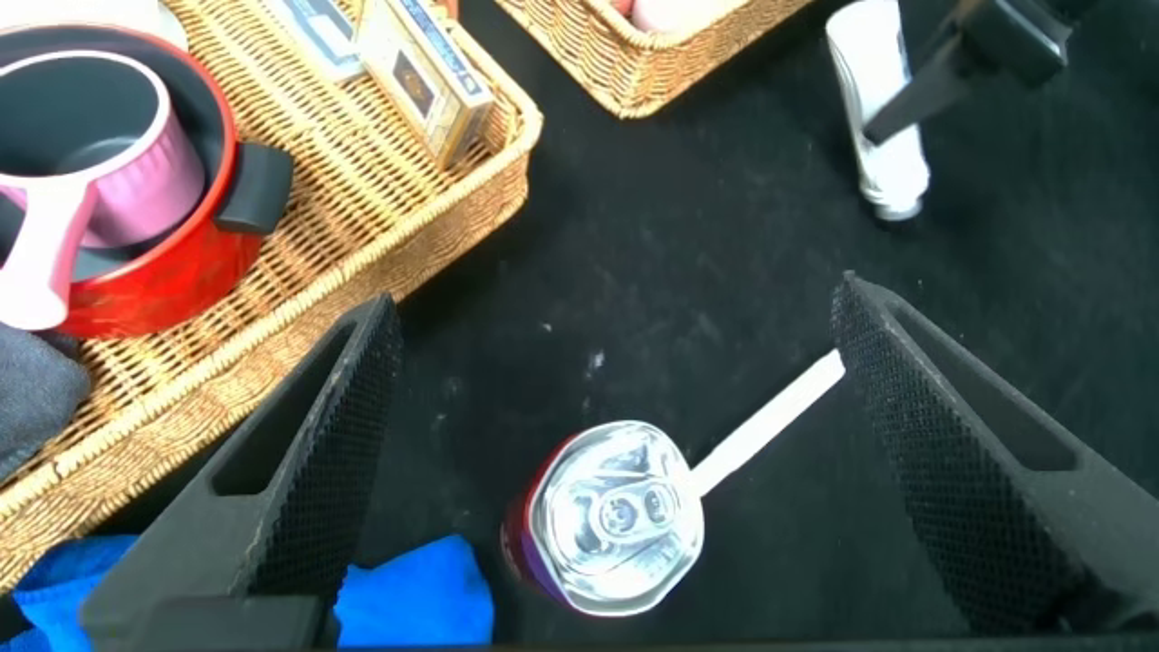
Let me know whether the can at <605, 518> exceeds 27 mm in width.
A) No B) Yes
B
What depth does the camera see the can at <605, 518> at?
A) 105 mm B) 169 mm
B
